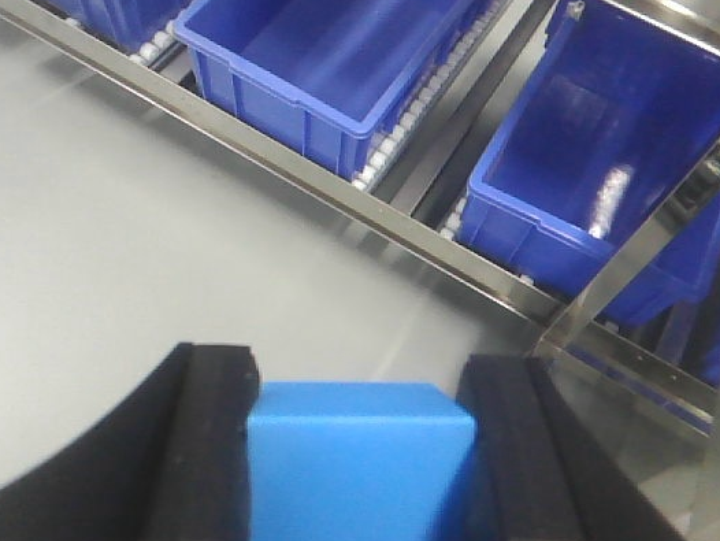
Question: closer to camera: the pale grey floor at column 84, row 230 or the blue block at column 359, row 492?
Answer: The blue block.

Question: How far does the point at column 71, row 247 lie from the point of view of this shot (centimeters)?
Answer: 115.8 cm.

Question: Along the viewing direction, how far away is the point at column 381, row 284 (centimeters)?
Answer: 124.2 cm.

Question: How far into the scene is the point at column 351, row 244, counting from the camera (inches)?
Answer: 50.0 in.

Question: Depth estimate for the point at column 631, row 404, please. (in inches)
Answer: 42.5 in.

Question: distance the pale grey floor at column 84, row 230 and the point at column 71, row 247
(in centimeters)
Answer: 3.8 cm.

